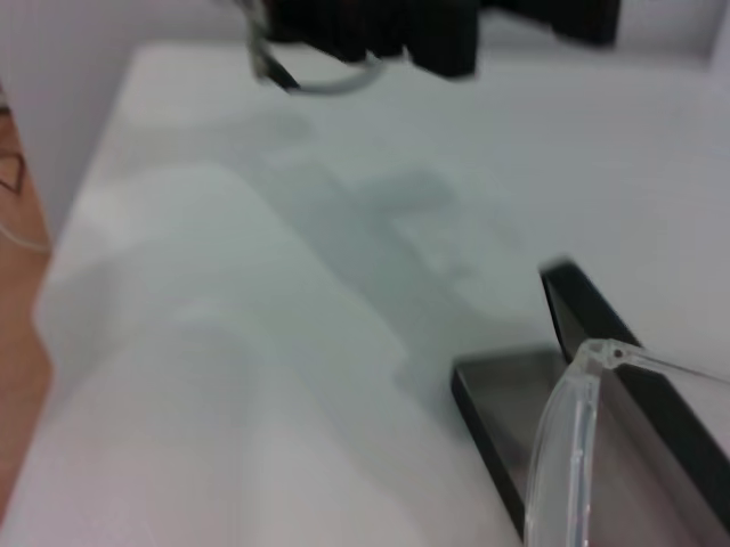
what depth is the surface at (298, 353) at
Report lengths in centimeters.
38.6 centimeters
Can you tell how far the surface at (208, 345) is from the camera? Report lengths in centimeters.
38.6 centimeters
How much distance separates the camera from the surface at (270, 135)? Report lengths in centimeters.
54.2 centimeters
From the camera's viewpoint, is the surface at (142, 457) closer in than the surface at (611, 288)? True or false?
true
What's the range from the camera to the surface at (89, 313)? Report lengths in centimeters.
39.7 centimeters
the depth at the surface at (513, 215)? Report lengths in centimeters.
49.1 centimeters
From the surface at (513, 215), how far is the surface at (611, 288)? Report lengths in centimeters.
8.5 centimeters
